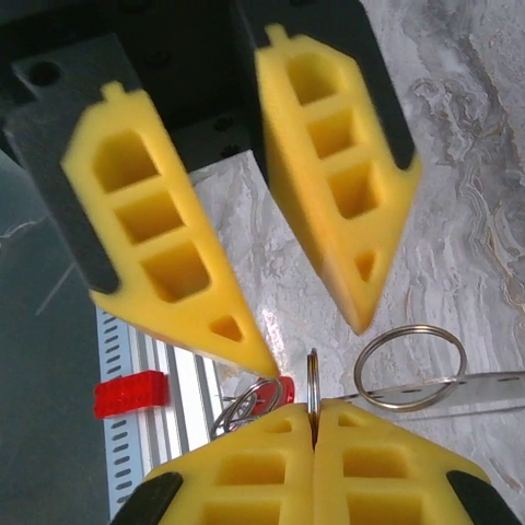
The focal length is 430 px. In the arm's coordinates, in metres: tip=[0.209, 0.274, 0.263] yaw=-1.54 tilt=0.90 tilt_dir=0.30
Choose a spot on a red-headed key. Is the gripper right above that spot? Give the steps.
Red-headed key: at (288, 388)
Where the gripper would land: (422, 439)
Offset right in the image ≈ -0.105 m
Offset up in the image ≈ 0.042 m
Image right, in the arm's axes = (cos(yaw), sin(yaw)) = (cos(-1.54), sin(-1.54)) = (0.031, -1.000)
Image up, in the arm's axes = (-sin(yaw), cos(yaw)) = (1.000, 0.031)
Move = offset right · image right + offset up · image up = -0.105 · (0.031, -1.000) + 0.042 · (1.000, 0.031) = (0.039, 0.106) m
Target = tip + move = (0.209, 0.274) + (0.039, 0.106) = (0.248, 0.380) m
Length of the move = √(0.039² + 0.106²) = 0.113 m
Lined up (within 0.02 m)? 0.113 ≥ 0.02, so no
